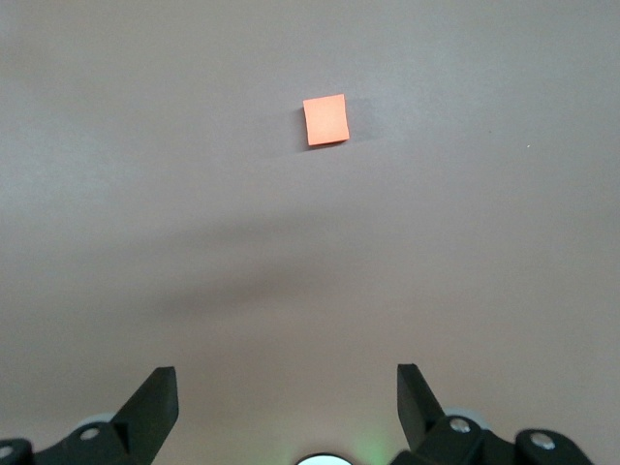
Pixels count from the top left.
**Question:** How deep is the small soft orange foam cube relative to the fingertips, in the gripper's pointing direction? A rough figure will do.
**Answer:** ~16 inches

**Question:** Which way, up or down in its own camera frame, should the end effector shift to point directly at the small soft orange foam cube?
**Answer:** up

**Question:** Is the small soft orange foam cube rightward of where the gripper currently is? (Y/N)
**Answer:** Y

